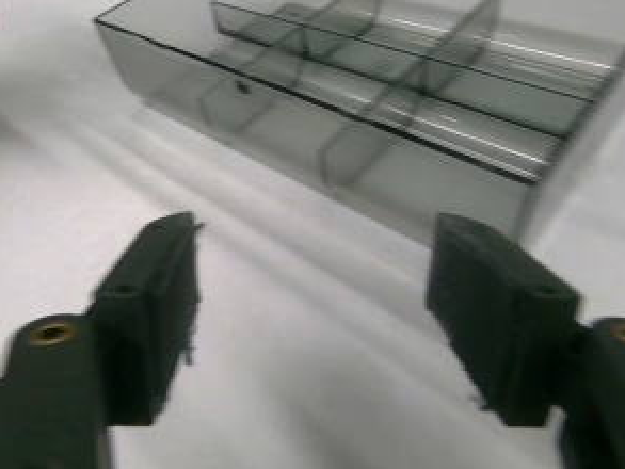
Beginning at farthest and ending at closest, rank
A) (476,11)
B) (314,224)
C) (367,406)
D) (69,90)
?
(69,90), (476,11), (314,224), (367,406)

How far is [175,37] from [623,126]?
18.9 cm

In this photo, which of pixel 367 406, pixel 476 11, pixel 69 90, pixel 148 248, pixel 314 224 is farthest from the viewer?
pixel 69 90

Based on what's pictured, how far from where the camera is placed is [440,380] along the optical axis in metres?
0.121

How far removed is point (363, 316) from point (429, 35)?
0.154 meters

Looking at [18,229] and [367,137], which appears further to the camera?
[18,229]

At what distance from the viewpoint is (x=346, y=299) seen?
0.457 feet

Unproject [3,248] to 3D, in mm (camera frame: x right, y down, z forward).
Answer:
(-120, 5, 170)

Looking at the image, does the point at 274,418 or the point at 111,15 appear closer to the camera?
the point at 274,418

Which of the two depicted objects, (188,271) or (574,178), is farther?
(574,178)

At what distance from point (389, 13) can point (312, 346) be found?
0.591ft

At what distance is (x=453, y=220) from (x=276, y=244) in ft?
0.217

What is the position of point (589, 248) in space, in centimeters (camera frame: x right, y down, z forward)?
(8.1, 0.4, 14.2)

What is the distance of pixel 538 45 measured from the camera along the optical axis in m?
0.208

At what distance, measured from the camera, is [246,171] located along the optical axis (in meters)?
0.181

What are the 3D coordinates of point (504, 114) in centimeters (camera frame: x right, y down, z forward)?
(7.3, -4.6, 18.3)

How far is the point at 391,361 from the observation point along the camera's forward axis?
0.413ft

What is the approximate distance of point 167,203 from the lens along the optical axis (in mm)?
175

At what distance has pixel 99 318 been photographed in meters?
0.065

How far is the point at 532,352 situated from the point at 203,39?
0.215m

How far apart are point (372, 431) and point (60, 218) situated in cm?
14.1

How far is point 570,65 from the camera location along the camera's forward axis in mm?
199

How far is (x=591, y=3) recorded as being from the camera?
0.223 meters
